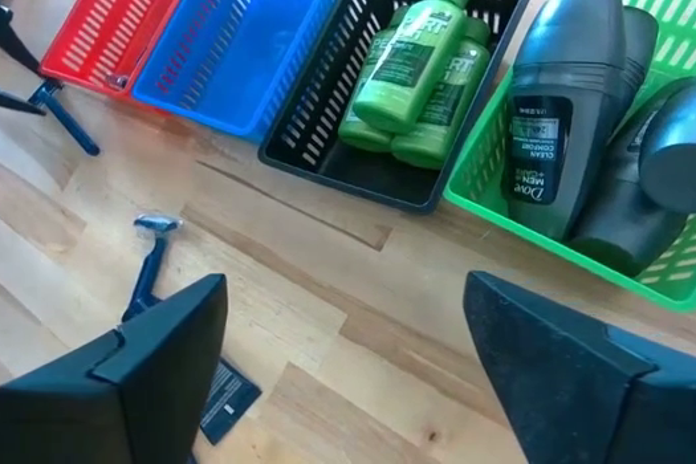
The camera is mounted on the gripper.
How far do I shift left or right to line up with the bottle near 420,147, in centimetres? Format: JSON Count right as positive. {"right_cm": 5}
Which direction, left or right, aligns the end effector with the green basket near 695,11? Format: JSON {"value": "right"}
Determine the axial distance between the fingertips and the black basket near 304,150. Report lengths in centimetres. Format: JSON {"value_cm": 18}
Is the gripper pointing at the black basket near 304,150 tightly enough, meaning within 3 cm? Format: JSON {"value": true}
How far to go forward till I'm level with the bottle near 420,147, in centimetres? Format: JSON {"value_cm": 15}
